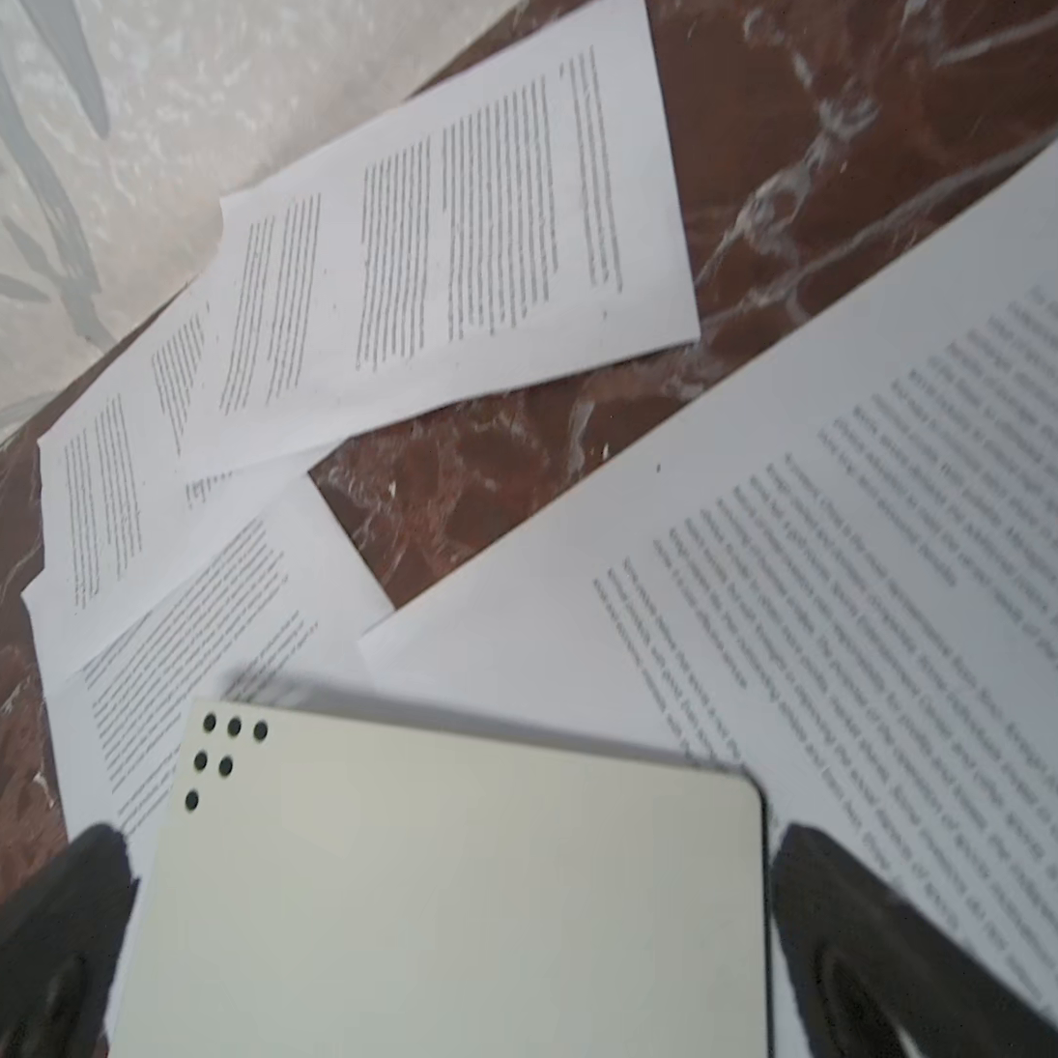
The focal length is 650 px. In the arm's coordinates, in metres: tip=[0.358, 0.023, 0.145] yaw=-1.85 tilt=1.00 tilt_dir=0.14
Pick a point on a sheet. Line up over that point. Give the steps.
Sheet: pixel (986, 577)
Spot straight below the gripper: (678, 817)
Gap right in the image ≈ 0.092 m
Gap up in the image ≈ 0.059 m
Image right, in the arm's axes = (cos(yaw), sin(yaw)) = (cos(-1.85), sin(-1.85)) = (-0.276, -0.961)
Image up, in the arm's axes = (-sin(yaw), cos(yaw)) = (0.961, -0.276)
Move = gap right × image right + gap up × image up = 0.092 × (-0.276, -0.961) + 0.059 × (0.961, -0.276) = (0.031, -0.105) m
Target = tip + move = (0.358, 0.023) + (0.031, -0.105) = (0.389, -0.082) m
Distance to move = √(0.031² + (-0.105)²) = 0.109 m
Already lined up (within 0.02 m)? 0.109 ≥ 0.02, so no
